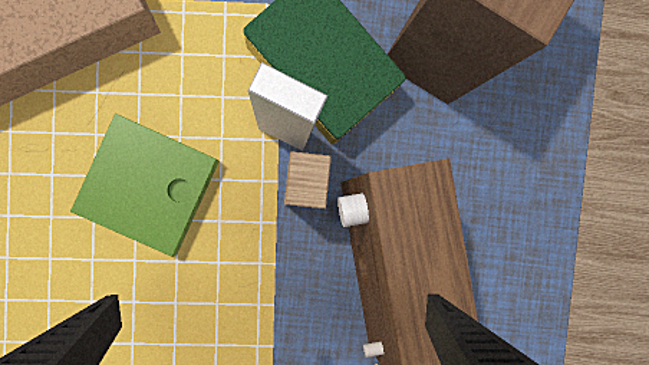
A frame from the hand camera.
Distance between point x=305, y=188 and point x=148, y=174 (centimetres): 12.4 cm
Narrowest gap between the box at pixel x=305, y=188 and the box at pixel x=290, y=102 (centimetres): 1.0 cm
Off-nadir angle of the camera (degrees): 6 degrees
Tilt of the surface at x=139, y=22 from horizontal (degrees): 90 degrees
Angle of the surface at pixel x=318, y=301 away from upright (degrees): 90 degrees
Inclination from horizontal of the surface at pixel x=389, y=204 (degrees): 0 degrees
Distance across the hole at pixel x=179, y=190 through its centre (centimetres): 1.7 cm
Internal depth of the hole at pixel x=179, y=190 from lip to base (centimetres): 0.5 cm
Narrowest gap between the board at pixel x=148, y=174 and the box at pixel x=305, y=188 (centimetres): 5.1 cm
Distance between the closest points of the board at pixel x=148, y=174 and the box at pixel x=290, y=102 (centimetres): 3.7 cm
